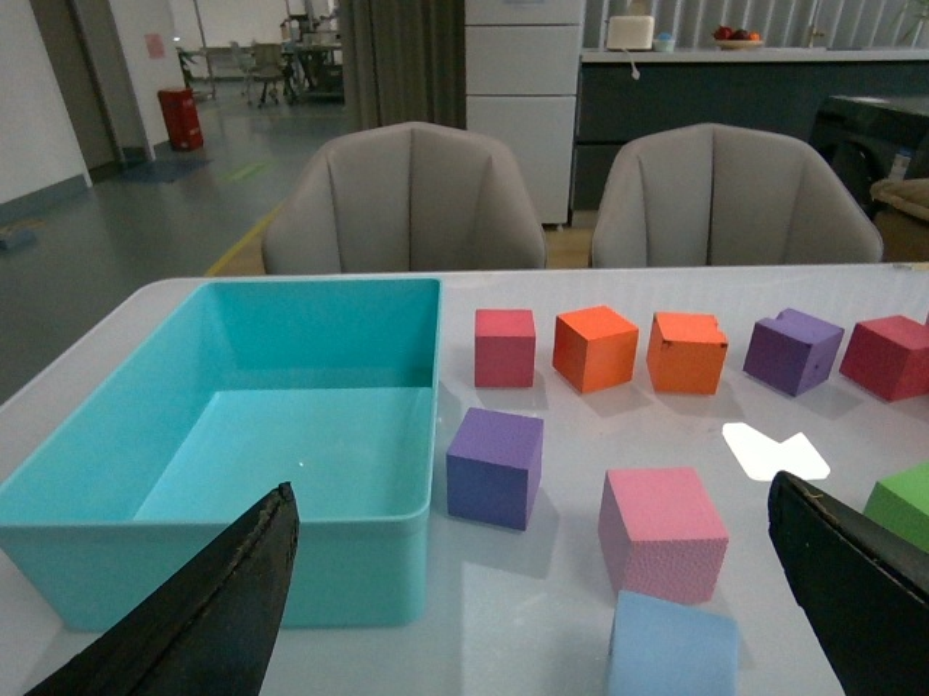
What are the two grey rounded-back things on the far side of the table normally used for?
Sitting on
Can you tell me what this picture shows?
A teal bin and a scattering of colourful cubes sit on a pale table between two dark gripper fingers, with chairs and a kitchen area behind.
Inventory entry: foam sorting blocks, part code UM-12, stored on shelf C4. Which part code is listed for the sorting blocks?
The listed part code is UM-12.
How far should the end effector advance along its axis to be level with the green cube located at x=909, y=509? In inches, please.
approximately 7.2 inches
need to line the fingers up with the green cube located at x=909, y=509, which way, left or right?
right
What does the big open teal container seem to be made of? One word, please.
Plastic
